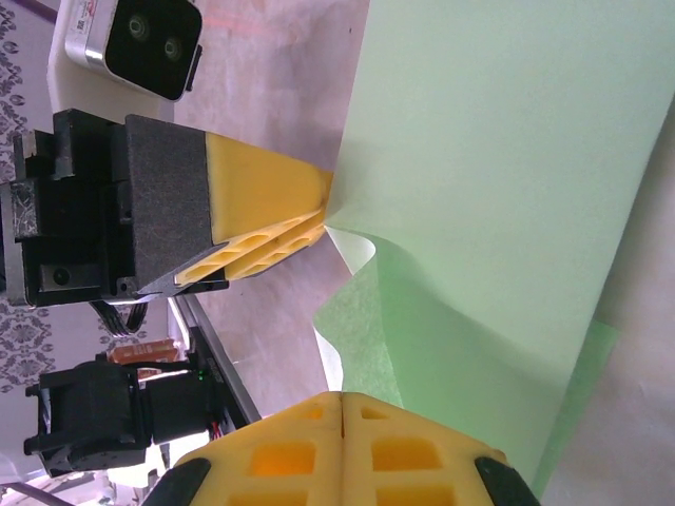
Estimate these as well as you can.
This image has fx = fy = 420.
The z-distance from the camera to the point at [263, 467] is 0.071 meters.
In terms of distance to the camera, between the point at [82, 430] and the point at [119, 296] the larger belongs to the point at [82, 430].
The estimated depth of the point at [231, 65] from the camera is 0.326 meters.
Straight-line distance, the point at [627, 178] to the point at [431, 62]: 0.074 meters.
